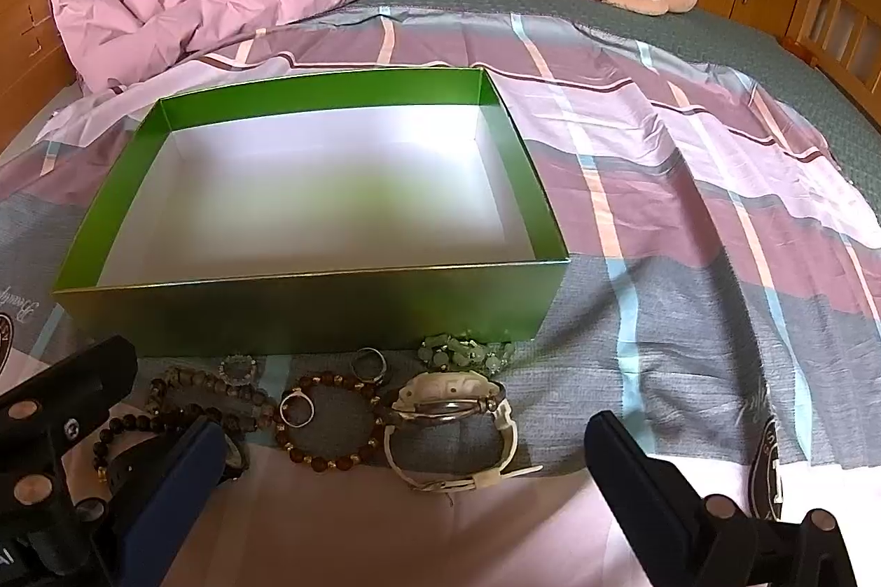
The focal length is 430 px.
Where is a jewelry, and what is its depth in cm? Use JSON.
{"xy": [430, 400], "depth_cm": 19.3}
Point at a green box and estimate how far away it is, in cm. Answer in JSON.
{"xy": [398, 179], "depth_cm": 32.8}
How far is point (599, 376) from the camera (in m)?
0.228
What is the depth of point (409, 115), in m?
0.332
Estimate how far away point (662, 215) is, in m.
0.307
